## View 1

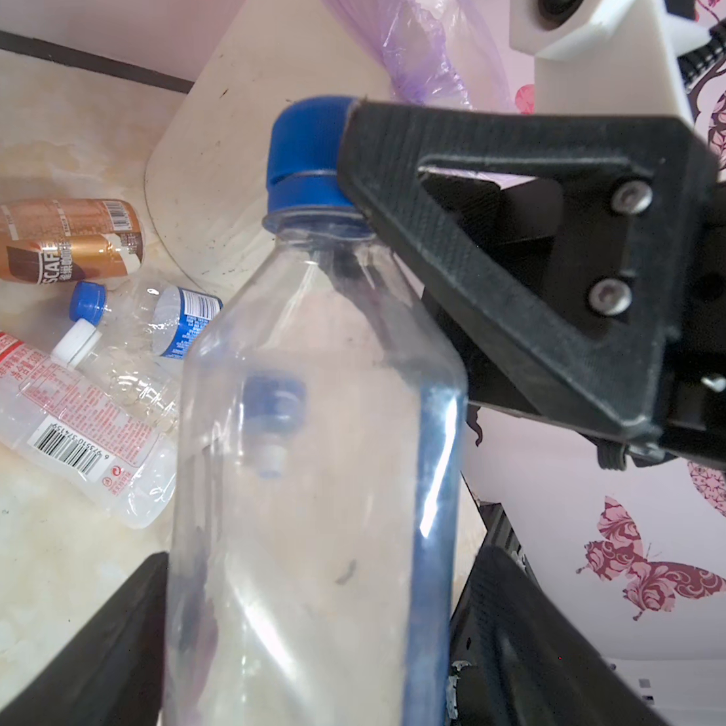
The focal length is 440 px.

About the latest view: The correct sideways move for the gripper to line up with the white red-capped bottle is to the left.
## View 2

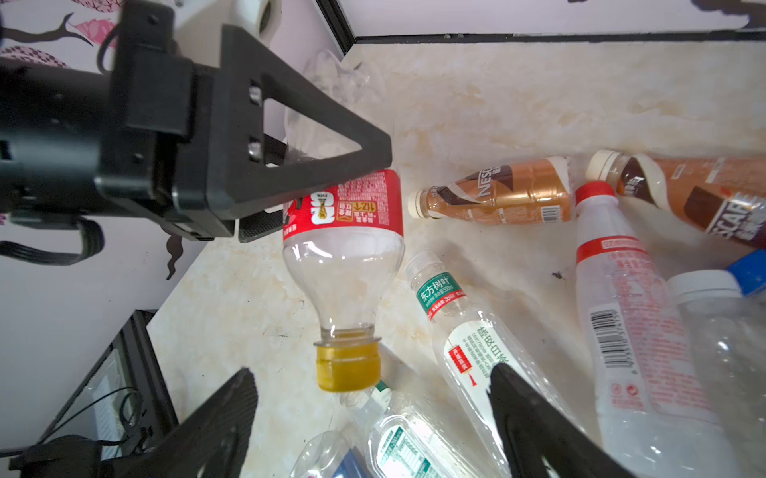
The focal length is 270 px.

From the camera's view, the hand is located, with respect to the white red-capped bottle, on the left.
